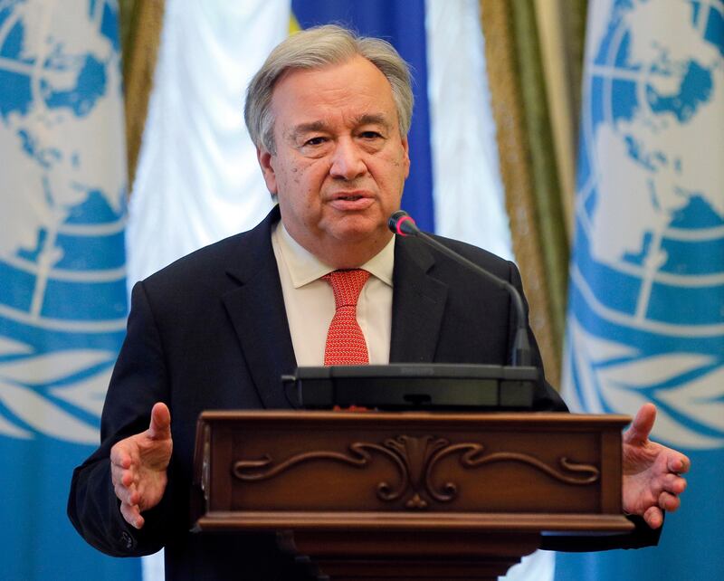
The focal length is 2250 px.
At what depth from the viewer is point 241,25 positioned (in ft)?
27.3

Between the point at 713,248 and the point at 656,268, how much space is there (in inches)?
8.3

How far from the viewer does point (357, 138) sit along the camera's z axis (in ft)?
16.8

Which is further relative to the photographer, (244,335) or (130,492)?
(244,335)

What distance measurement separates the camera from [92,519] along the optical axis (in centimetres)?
450

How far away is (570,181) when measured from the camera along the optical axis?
808 centimetres

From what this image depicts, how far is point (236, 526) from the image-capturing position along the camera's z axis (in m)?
3.24

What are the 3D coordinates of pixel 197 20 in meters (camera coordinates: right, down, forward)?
(-0.61, -1.00, 8.32)

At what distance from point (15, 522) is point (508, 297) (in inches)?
105

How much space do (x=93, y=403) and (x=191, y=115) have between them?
1.28 m

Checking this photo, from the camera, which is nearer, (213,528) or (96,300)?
(213,528)

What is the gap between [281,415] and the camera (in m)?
3.27

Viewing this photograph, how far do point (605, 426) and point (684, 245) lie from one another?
4267 millimetres

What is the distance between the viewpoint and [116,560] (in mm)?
7430

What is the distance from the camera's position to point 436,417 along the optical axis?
10.8 feet

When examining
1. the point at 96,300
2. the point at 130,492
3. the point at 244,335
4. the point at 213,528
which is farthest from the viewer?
the point at 96,300

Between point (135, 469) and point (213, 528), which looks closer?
point (213, 528)

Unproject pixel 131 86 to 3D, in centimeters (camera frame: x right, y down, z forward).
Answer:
(-82, -72, 799)

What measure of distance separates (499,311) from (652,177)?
2.59m

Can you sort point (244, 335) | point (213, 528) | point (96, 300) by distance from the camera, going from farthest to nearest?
point (96, 300) → point (244, 335) → point (213, 528)

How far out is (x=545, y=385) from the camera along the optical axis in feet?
16.5

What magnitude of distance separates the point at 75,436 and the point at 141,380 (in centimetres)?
273

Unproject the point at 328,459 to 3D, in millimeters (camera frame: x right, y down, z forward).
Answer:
(-50, 248, 3309)
